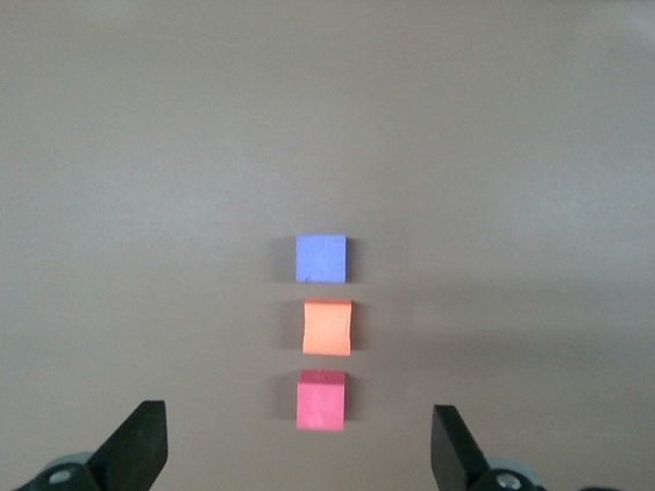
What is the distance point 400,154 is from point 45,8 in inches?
20.82

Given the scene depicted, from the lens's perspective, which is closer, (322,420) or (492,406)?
(322,420)

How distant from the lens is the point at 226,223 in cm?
62.5

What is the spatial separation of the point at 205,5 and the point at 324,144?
9.86 inches

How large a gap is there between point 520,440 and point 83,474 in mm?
643

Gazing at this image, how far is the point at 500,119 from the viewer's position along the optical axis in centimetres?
61.1

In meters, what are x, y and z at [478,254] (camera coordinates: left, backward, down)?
(-0.206, -0.614, 0.012)

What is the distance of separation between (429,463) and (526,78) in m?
0.545

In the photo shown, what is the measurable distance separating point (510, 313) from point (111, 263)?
55.9cm

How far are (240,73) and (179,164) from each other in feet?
0.490

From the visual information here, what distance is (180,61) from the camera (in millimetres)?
624

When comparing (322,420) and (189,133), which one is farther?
(189,133)

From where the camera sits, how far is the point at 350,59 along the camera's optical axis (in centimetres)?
61.7

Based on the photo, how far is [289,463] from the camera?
2.056 feet

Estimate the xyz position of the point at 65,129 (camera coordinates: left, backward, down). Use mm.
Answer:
(365, -630, -161)

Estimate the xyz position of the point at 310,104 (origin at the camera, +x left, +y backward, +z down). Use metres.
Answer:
(0.024, -0.619, -0.192)

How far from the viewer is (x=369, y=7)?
2.018 feet

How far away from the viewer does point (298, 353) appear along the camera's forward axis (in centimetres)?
62.4

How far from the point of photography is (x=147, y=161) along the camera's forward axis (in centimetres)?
62.7

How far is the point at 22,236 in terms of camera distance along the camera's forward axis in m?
0.634
